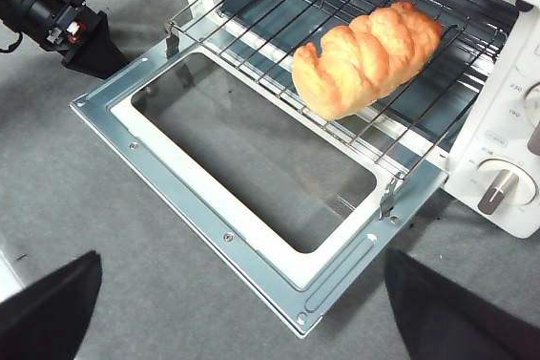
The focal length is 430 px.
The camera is 343mm above the work surface.
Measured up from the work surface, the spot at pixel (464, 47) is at 28mm.
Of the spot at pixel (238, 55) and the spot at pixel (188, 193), the spot at pixel (188, 193) is higher.
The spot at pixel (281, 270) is 39mm above the work surface.
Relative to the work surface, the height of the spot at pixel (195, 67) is 0mm.
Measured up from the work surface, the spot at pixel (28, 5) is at 119mm.
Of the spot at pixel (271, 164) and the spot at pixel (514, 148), the spot at pixel (514, 148) is higher.
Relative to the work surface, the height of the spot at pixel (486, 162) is 86mm.
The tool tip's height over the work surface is 224mm.
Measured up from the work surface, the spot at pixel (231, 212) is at 38mm.
